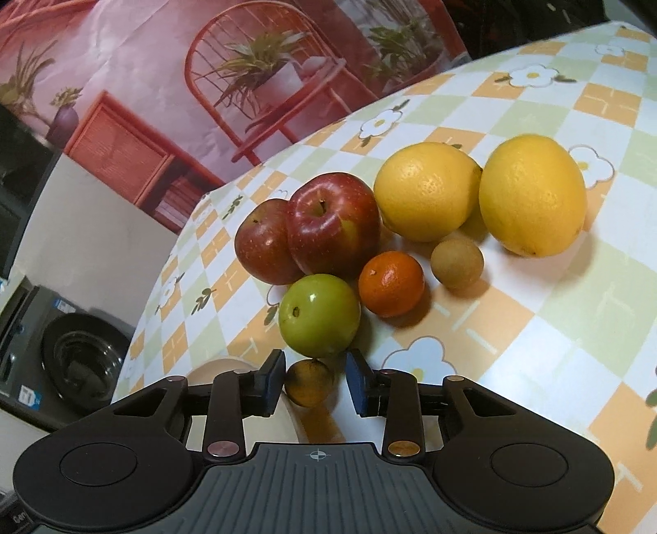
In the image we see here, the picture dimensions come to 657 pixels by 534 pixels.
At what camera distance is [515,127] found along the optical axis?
0.168m

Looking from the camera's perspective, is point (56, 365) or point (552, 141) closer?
point (552, 141)

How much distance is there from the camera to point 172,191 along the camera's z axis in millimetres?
750

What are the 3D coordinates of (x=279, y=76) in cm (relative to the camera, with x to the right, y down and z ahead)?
(-9.5, -57.5, 69.2)

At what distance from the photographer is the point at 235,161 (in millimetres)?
785

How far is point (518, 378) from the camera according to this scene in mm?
105

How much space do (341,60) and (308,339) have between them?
0.893 metres

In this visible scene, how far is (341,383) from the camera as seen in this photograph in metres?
0.166

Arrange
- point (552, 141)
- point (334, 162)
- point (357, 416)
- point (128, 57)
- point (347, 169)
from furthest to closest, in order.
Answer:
1. point (128, 57)
2. point (334, 162)
3. point (347, 169)
4. point (357, 416)
5. point (552, 141)

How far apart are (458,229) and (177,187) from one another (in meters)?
0.784

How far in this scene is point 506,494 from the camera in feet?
0.121

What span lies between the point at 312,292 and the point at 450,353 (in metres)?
0.076

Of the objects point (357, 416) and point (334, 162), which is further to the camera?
point (334, 162)

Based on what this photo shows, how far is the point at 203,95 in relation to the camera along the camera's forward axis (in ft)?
2.130

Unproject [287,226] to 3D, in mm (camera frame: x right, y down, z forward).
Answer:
(-17, -38, 190)

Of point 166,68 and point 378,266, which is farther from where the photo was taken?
point 166,68

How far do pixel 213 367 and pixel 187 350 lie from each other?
11.5cm

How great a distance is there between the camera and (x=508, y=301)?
0.411 feet

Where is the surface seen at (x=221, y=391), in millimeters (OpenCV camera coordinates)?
(-28, 31, 86)

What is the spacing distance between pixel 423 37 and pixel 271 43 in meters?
0.527

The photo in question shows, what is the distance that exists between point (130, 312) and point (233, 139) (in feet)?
2.925

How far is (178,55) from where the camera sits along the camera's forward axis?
1.828 ft

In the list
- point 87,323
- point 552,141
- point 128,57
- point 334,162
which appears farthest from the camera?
point 87,323
